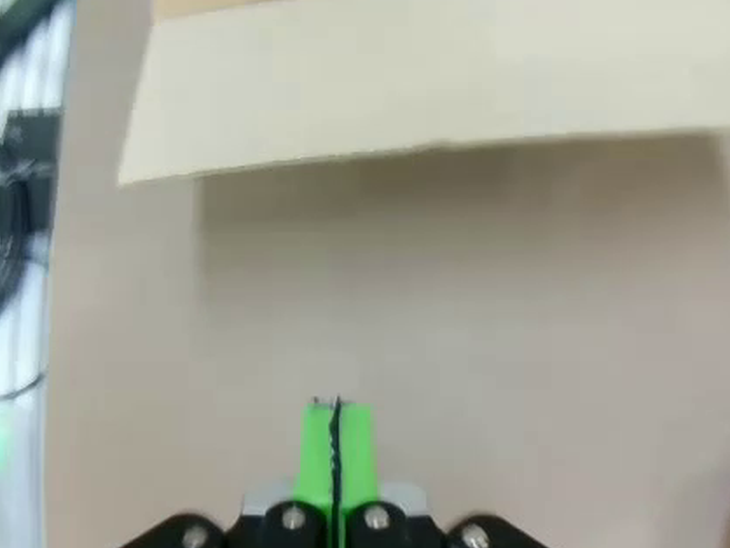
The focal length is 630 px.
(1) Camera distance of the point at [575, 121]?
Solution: 25.3 centimeters
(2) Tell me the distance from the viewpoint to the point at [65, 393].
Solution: 37.7 centimeters
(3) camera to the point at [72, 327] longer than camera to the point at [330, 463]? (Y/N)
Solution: Y
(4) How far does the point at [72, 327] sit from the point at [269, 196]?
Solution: 16.0 centimeters
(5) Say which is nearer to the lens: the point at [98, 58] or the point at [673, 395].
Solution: the point at [673, 395]
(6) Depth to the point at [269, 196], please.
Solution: 40.6 centimeters
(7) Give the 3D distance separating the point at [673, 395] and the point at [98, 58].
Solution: 47.8 centimeters
